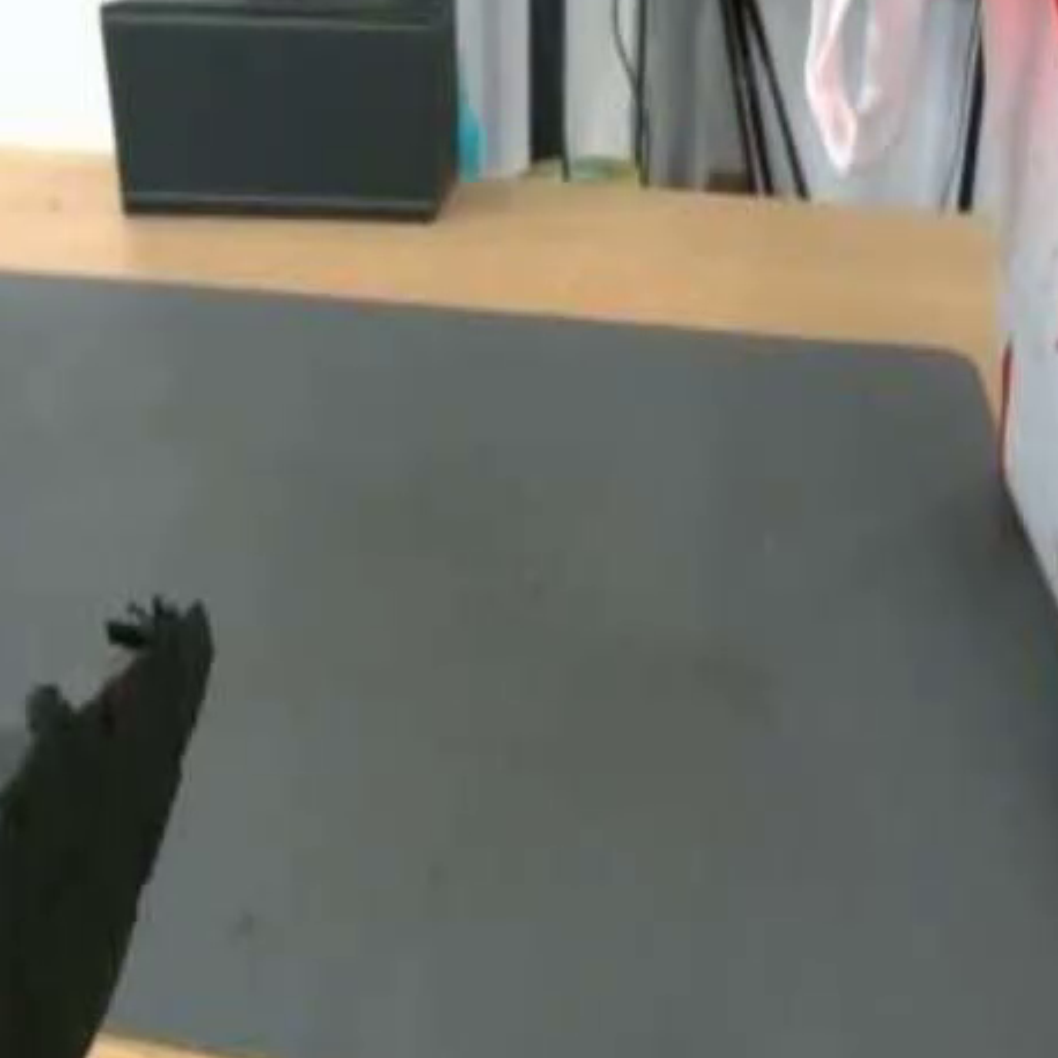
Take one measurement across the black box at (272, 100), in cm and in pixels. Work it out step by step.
True size: about 21.2 cm
Opposite edges: (112, 97), (456, 104)
Size in pixels = sqrt((456 - 112)^2 + (104 - 97)^2) = 344 px
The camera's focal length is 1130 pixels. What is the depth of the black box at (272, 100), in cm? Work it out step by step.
Distance = focal length * true size / size in pixels = 1130 * 21.2 / 344 = 69.6 cm
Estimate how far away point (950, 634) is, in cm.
37.0
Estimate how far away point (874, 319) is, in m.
0.597
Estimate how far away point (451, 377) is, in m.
0.516
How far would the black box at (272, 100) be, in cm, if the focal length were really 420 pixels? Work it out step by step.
Distance = focal length * true size / size in pixels = 420 * 21.2 / 344 = 25.9 cm
